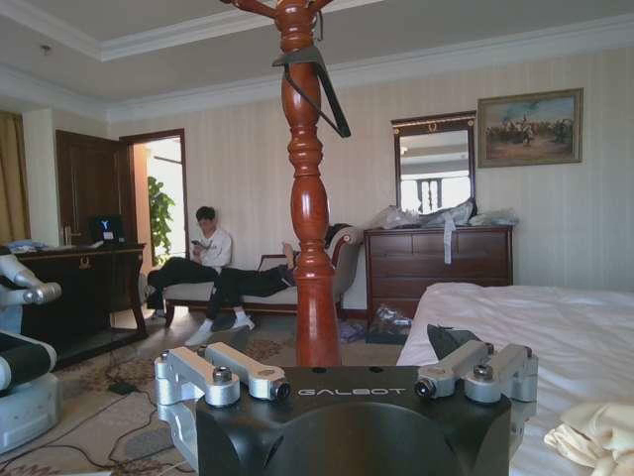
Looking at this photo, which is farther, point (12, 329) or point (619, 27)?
point (619, 27)

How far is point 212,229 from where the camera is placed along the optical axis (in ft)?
13.68

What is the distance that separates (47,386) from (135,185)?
3.44 meters

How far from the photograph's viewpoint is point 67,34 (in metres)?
3.17

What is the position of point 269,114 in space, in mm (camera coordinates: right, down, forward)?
(-511, -1331, 4061)

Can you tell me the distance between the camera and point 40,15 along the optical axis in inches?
116.25

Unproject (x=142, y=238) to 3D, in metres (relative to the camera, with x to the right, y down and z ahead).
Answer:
(-2.272, -0.052, 4.998)

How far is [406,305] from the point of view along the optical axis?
3232 millimetres

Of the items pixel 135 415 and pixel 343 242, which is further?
pixel 343 242

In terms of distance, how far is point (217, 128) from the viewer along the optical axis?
426.7cm

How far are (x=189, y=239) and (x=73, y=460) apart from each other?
9.994 feet

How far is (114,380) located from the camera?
2382mm

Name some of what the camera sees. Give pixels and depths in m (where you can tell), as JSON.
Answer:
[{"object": "clothes hanger", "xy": [319, 85]}, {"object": "turned red-brown wooden coat stand", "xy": [304, 198], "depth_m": 0.788}]

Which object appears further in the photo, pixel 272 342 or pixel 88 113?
pixel 88 113

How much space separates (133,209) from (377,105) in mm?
3124

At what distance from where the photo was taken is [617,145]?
3124mm

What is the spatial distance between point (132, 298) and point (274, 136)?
82.05 inches

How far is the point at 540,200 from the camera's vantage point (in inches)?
130.77
